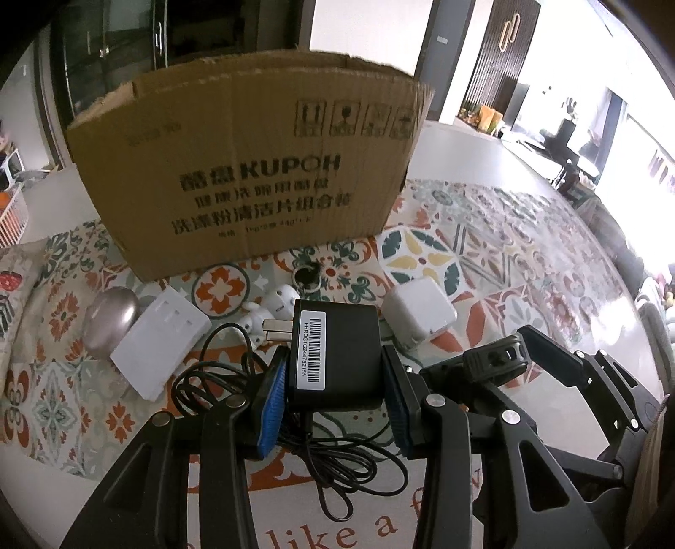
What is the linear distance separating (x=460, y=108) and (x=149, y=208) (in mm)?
2891

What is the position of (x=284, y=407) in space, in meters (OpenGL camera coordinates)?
(-0.021, -0.049, -0.096)

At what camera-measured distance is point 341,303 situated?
0.123 metres

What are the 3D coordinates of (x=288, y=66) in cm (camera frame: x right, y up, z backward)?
(-2.7, 12.7, -10.8)

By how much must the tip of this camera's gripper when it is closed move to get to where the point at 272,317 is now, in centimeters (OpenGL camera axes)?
(-3.9, 1.5, -3.2)

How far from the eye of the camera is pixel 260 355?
16.6 cm

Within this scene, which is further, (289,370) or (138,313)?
(138,313)

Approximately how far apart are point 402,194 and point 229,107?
0.241 m

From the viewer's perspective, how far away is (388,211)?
21.8cm

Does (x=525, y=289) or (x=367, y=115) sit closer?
(x=367, y=115)

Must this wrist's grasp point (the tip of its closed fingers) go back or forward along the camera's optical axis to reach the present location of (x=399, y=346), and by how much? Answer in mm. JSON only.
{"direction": "forward", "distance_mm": 53}

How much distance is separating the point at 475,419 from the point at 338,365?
0.192ft

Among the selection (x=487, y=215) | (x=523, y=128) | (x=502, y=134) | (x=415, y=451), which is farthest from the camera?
(x=523, y=128)

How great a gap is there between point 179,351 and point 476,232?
1.071 feet

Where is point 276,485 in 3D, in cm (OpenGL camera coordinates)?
(-3.5, -11.9, -12.0)

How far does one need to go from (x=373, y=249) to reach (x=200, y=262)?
153 mm

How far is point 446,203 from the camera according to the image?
12.05 inches

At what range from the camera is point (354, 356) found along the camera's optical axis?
10.8 cm

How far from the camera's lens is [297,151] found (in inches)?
5.49

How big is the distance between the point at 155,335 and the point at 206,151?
123 millimetres

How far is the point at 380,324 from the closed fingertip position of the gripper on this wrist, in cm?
7.3

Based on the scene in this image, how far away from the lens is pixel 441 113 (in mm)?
2225

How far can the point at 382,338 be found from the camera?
0.187 m

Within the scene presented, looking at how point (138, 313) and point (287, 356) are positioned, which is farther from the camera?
point (138, 313)

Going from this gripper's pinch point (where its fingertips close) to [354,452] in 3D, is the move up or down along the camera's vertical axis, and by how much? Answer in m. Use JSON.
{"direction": "down", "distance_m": 0.039}

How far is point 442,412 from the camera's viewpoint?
6.9 cm

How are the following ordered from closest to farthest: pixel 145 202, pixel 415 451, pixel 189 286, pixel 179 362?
pixel 415 451
pixel 145 202
pixel 179 362
pixel 189 286
